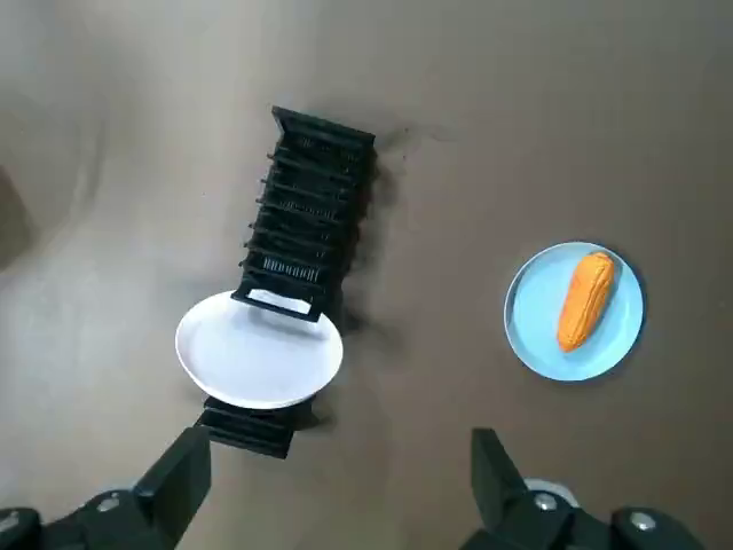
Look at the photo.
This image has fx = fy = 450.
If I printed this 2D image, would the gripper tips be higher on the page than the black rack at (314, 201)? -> no
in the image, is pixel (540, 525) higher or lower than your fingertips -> lower
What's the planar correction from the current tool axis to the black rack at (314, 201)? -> left: 5.9 centimetres and up: 10.2 centimetres
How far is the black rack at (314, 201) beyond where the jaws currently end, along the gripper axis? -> approximately 40.6 centimetres
